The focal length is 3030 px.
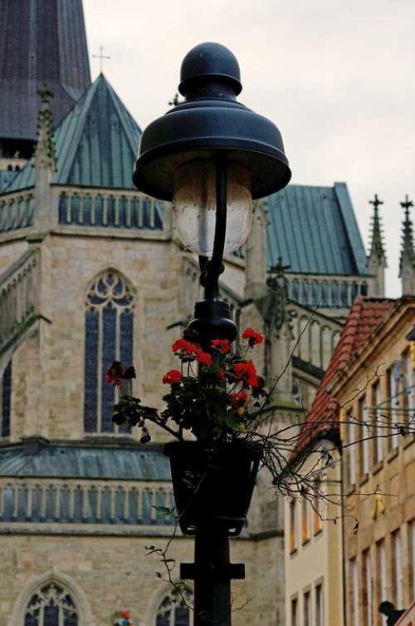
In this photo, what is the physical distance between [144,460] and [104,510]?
4.17 meters

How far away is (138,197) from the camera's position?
3071 inches

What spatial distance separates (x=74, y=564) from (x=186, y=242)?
192 feet

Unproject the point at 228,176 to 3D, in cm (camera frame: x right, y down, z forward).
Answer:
(7, -46, 1032)

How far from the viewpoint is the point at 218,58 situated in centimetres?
1044

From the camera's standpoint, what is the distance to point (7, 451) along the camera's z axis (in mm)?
73396

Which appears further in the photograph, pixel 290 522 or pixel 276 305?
pixel 276 305

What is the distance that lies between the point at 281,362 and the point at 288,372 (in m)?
0.54

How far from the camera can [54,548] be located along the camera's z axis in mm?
68742

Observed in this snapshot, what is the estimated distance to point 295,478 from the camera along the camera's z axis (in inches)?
396

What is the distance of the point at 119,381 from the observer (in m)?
10.1

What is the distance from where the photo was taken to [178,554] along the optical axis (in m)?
68.1

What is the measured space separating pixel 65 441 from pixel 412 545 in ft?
115

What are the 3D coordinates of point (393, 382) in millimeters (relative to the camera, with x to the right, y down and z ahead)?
(2606, 980, 42630)

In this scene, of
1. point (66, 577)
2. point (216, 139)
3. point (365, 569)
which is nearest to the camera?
point (216, 139)

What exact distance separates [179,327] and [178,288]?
1167mm

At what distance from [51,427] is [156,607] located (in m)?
7.88

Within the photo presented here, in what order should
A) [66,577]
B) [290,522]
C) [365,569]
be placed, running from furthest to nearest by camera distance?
[66,577] → [290,522] → [365,569]

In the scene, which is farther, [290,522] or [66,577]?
[66,577]

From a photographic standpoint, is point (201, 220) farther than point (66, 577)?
No

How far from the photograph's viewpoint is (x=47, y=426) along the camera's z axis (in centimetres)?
7436

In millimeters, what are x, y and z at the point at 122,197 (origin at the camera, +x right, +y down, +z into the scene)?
(-2184, -2961, 77881)

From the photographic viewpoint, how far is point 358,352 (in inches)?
1797
